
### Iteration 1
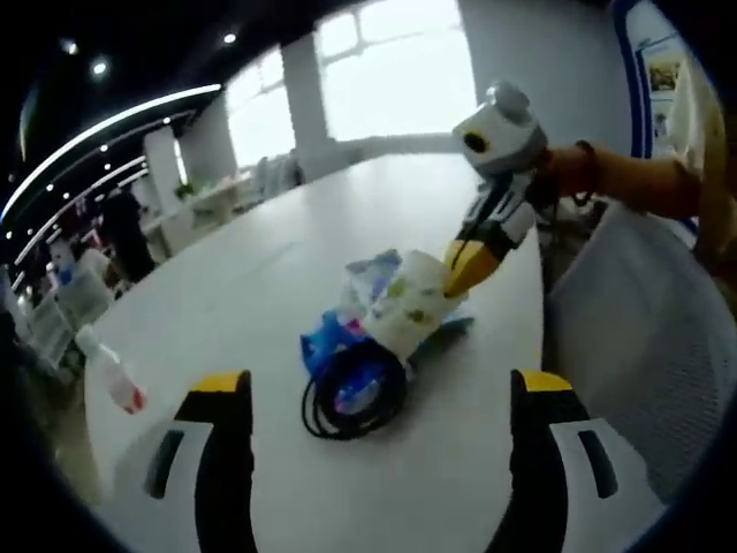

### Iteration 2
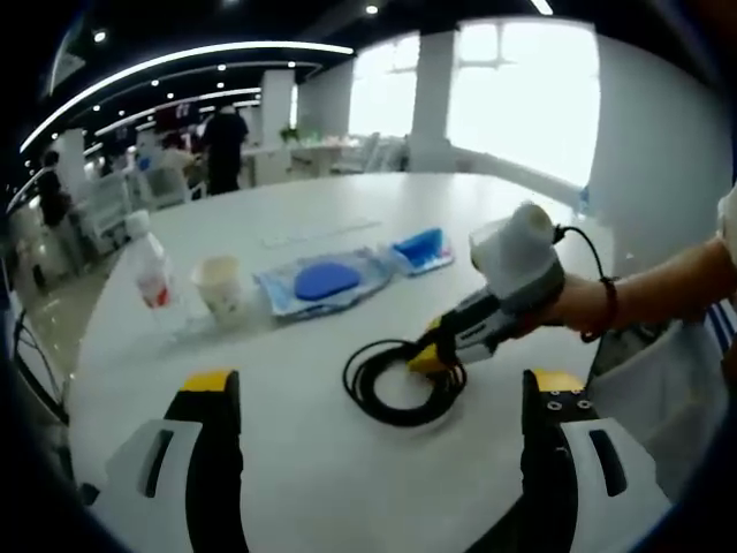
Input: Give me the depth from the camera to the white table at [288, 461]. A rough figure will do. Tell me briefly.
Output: About 154 mm from the camera.
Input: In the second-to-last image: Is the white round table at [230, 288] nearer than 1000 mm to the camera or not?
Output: yep
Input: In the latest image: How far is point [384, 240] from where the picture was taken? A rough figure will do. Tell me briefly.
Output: I'd estimate 536 mm.
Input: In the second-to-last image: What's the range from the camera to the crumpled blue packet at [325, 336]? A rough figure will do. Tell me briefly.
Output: Depth: 293 mm.
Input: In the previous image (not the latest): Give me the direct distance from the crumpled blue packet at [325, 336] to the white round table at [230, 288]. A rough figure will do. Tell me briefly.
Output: Around 311 mm, point to point.
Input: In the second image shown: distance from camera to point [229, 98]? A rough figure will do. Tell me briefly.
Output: Roughly 3759 mm.
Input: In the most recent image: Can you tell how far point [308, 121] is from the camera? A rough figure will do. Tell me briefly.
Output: It's 5043 mm away.
